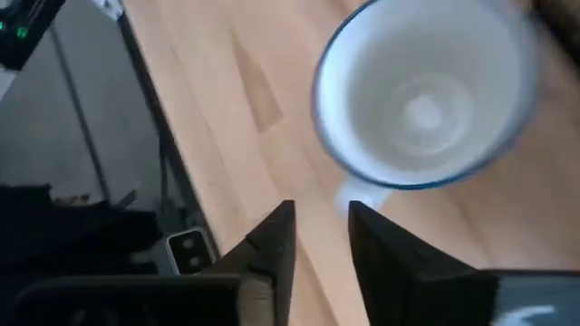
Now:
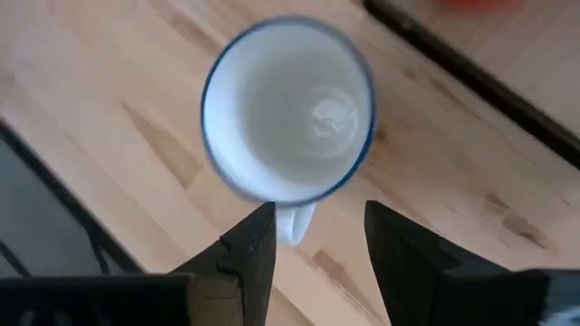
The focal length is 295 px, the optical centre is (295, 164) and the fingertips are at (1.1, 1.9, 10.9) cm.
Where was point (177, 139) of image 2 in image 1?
[269, 84]
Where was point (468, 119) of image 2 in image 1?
out of view
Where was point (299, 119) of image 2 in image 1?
[397, 107]
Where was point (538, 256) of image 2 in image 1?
out of view
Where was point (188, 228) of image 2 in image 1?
[247, 173]
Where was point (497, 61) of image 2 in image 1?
out of view
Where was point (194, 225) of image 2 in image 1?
[253, 171]
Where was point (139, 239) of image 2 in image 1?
[201, 163]
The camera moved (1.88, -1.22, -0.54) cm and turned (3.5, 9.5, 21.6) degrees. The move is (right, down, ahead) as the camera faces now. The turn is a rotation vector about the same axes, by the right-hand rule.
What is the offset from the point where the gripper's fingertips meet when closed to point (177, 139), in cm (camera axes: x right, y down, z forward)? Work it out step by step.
Match in image 1: (269, 84)
Lens distortion: small
Corrected for the turn = (269, 84) rotated by (-3.5, -9.5, -21.6) degrees = (195, 125)
Shift in x = 195 - 177 = 18 px
Pixels from centre = 195 - 295 = -100 px
Depth = (focal length * move right - pixels from centre * move ahead) / shift = (295 * 1.88 - (-100) * (-0.54)) / 18 = (554.6 - 54) / 18 = 500.6 / 18 = 27.8 cm
Right of the camera = (x - centre x) * depth / focal length = (177 - 295) * 27.8 / 295 = -11.1 cm
Down from the camera = (y - centre y) * depth / focal length = (139 - 164) * 27.8 / 295 = -2.4 cm
From the fingertips = (right, down, depth) - fingertips = (-11.1, -2.4, 27.8) - (1.1, 1.9, 10.9) = (-12.2, -4.3, 16.9) cm
Between the fingers? no
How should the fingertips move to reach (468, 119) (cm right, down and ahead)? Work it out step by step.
Match in image 1: out of view, so can't triangulate
Depth ~ 20.4 cm
Right of the camera ~ 12.1 cm
Down from the camera ~ -3.2 cm
From the fingertips = (right, down, depth) - fingertips = (12.1, -3.2, 20.4) - (1.1, 1.9, 10.9) = (11.0, -5.1, 9.5) cm
Between the fingers? no
